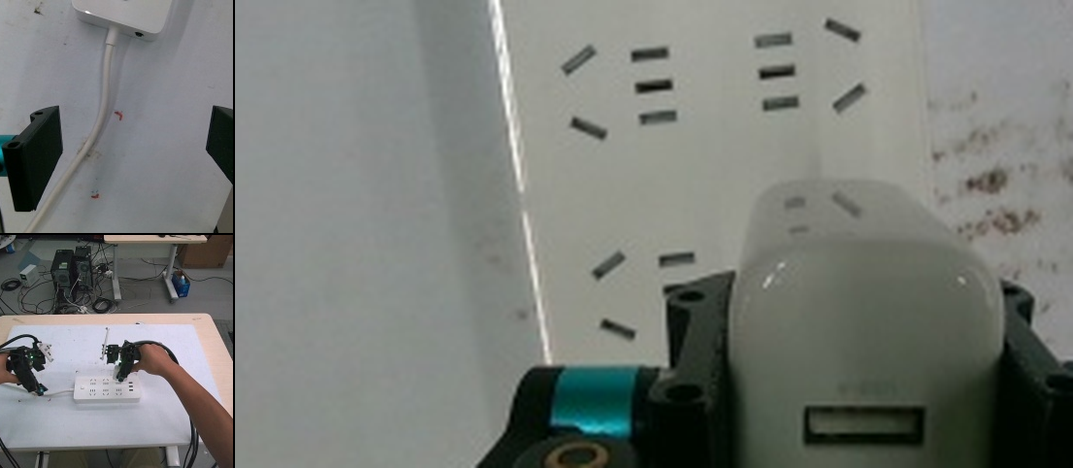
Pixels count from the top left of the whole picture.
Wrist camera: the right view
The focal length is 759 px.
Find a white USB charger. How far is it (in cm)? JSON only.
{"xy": [865, 449], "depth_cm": 8.5}
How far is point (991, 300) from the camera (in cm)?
8.3
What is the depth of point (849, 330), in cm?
8.2
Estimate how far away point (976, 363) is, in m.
0.08
